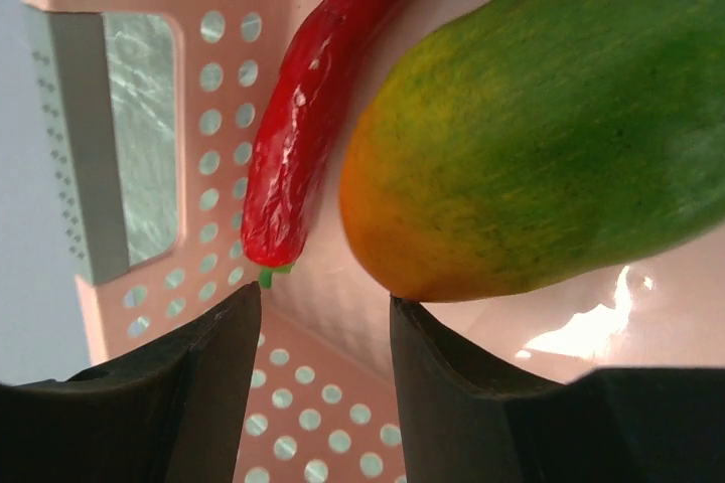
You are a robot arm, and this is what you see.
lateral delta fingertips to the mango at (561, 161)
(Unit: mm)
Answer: 51 mm to the right.
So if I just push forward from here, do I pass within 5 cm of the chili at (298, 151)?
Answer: Yep.
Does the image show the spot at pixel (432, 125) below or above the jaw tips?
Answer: Above.
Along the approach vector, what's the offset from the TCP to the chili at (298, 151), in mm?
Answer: Approx. 41 mm.
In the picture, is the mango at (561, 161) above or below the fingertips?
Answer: Above.
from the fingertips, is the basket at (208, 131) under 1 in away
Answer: Nope.
